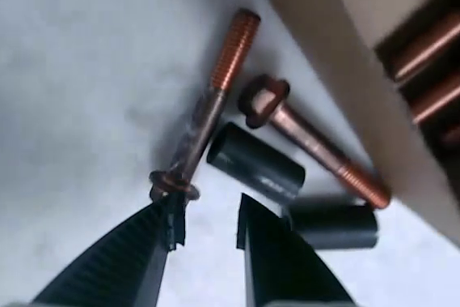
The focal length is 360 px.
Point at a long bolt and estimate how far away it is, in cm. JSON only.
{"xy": [175, 179], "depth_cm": 13.5}
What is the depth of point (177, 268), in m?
0.162
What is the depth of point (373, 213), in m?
0.143
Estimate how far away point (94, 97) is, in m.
0.138
